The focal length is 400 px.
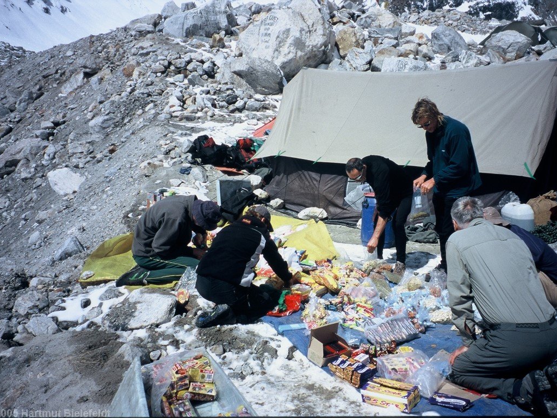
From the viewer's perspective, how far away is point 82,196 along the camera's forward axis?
1021 centimetres

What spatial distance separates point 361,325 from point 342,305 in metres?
0.43

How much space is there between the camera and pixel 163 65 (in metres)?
16.2

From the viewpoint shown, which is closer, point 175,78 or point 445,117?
point 445,117

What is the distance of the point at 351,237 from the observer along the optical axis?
7.15 metres

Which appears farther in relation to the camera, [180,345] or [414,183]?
[414,183]

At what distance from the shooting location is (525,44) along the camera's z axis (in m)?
18.3

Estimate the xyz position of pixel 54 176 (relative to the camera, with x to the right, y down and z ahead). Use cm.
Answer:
(-625, -90, 1149)

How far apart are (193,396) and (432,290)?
2.91 m

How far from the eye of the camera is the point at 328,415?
2.91 m

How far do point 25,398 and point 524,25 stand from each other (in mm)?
25027

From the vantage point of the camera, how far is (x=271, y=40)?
16.2 metres

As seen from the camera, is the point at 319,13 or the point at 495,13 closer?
the point at 319,13

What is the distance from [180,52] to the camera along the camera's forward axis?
17499mm

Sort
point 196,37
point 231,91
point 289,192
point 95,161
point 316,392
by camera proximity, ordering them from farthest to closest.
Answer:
point 196,37 → point 231,91 → point 95,161 → point 289,192 → point 316,392

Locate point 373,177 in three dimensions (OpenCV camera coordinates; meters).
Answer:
(1.17, -0.39, 4.94)

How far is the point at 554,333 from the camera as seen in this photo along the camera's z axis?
2.80 meters

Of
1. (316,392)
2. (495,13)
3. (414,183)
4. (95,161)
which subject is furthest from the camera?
(495,13)

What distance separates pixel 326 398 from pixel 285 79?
572 inches

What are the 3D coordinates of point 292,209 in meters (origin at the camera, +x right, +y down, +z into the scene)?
(0.29, 0.01, 8.32)

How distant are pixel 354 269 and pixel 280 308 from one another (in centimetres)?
123

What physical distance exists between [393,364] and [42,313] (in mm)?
4230

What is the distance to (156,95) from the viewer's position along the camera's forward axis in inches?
582
